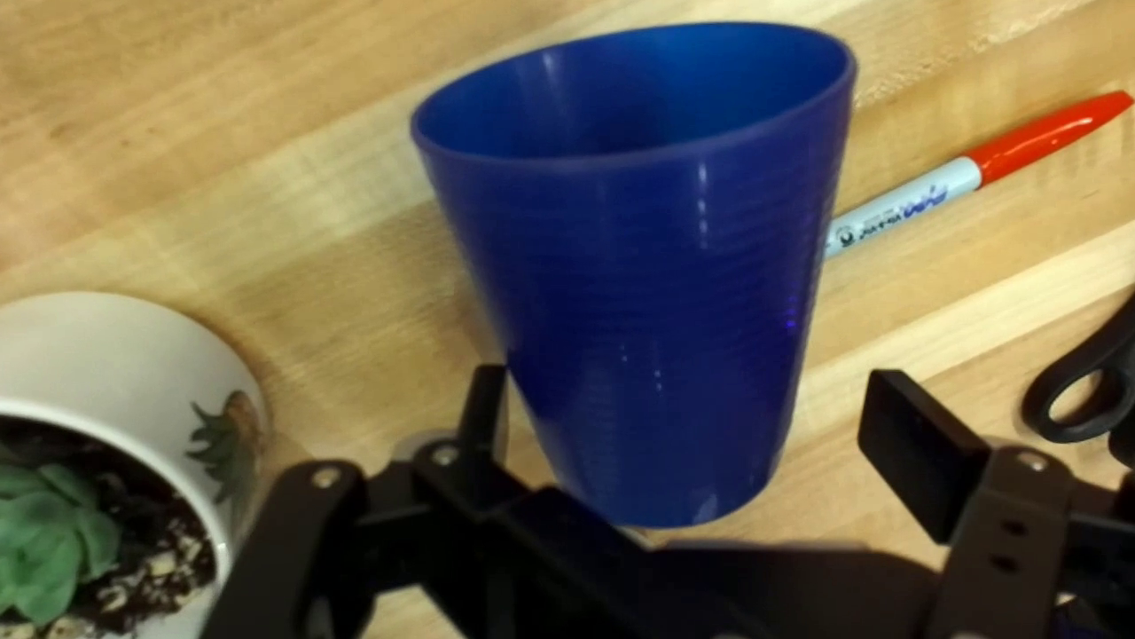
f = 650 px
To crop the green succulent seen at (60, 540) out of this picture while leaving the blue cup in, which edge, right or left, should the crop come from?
Left

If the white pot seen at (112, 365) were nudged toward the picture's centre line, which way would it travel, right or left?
Right

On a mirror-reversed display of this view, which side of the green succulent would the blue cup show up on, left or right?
Left

